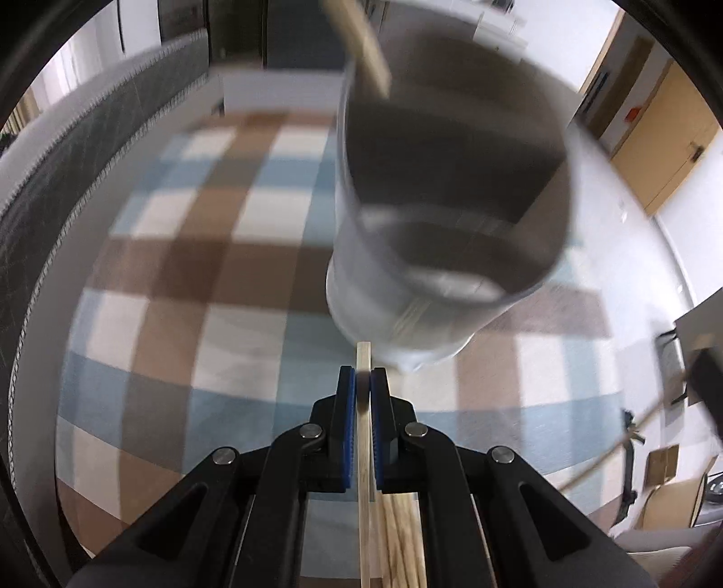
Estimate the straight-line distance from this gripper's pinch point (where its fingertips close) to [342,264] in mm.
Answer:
56

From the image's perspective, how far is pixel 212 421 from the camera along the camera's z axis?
0.162m

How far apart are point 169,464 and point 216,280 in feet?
0.496

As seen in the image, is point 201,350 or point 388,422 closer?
point 388,422

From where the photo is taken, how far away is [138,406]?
15.3 cm

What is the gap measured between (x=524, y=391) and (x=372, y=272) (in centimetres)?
18.4

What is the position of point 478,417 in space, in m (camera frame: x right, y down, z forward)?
(0.091, 0.083, 0.189)

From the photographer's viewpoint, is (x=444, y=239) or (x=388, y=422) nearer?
(x=388, y=422)

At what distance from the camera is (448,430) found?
182 mm

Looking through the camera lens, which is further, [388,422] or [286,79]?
[286,79]

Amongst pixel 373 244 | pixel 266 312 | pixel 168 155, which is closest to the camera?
pixel 373 244

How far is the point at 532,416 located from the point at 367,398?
17.4 cm

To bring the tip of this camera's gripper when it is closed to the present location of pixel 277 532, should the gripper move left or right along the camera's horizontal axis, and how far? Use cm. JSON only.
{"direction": "left", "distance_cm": 1.7}

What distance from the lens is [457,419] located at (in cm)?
18.7

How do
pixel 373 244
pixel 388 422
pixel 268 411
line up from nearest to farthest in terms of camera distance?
pixel 388 422, pixel 373 244, pixel 268 411

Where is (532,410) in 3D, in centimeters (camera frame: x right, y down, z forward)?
(14.9, 8.8, 19.5)

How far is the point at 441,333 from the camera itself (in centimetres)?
13.5

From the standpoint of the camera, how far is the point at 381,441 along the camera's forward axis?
0.074m

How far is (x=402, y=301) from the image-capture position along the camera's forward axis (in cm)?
11.8

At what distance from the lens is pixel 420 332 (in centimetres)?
13.7

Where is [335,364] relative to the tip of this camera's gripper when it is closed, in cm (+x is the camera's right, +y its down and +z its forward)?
(-1.7, 0.5, 6.3)

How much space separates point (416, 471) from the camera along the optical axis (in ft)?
0.213

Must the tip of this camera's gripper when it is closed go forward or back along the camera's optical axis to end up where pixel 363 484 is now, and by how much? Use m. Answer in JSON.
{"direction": "back", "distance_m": 0.020}

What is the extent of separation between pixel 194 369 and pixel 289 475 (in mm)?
155

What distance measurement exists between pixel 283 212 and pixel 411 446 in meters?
0.233

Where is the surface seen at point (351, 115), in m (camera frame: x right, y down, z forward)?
(-0.004, -0.081, 0.096)

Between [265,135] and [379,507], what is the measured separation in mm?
412
